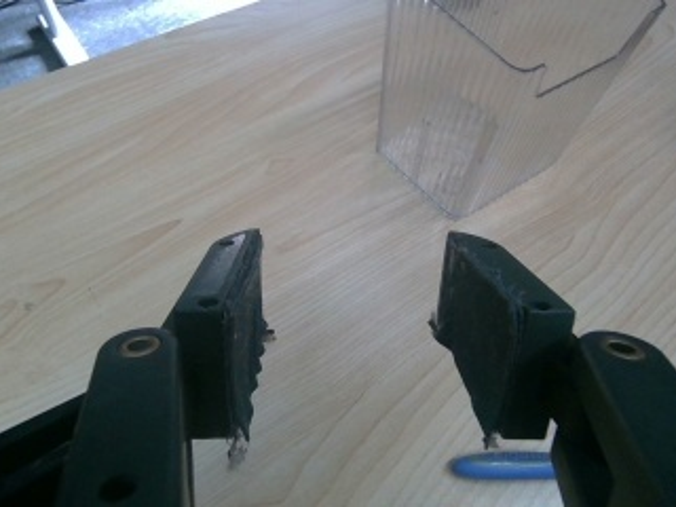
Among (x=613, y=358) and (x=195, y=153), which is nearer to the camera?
(x=613, y=358)

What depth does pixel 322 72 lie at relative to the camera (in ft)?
1.195

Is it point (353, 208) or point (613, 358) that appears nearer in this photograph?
point (613, 358)

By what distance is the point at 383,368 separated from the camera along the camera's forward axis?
227mm

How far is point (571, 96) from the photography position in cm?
24.1

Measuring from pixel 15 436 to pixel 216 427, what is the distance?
0.098 ft

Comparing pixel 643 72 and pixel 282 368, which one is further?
pixel 643 72

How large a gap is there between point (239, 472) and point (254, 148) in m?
0.203

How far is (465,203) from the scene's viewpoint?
0.270m

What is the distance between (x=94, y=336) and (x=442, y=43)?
8.86 inches

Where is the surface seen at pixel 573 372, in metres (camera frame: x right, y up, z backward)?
(0.036, -0.019, -0.073)

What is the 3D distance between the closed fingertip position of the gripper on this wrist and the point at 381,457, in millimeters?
123

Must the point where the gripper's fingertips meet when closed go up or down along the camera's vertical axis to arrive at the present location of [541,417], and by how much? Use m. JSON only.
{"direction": "down", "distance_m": 0.021}

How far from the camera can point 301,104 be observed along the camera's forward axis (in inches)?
13.44

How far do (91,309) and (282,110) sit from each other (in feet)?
0.624

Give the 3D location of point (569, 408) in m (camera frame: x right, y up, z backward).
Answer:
(0.036, -0.024, -0.073)

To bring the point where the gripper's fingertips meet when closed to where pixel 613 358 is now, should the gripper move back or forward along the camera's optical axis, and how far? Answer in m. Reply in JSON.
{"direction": "back", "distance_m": 0.045}

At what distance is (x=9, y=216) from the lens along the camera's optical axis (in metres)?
0.267

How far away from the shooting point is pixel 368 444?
0.207 metres

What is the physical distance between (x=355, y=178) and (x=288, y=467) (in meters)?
0.178

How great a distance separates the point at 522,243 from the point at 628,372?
8.77 inches

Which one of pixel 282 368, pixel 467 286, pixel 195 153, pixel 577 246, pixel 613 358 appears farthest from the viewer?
pixel 195 153

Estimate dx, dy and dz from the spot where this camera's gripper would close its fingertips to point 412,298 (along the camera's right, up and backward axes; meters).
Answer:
(0.037, -0.017, -0.137)

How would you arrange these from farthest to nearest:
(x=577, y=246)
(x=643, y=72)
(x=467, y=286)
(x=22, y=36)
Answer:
1. (x=22, y=36)
2. (x=643, y=72)
3. (x=577, y=246)
4. (x=467, y=286)

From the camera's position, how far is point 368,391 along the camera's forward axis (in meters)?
0.220

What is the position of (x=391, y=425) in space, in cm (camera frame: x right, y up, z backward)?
(2.4, -7.9, -21.2)

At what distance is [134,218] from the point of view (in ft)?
0.894
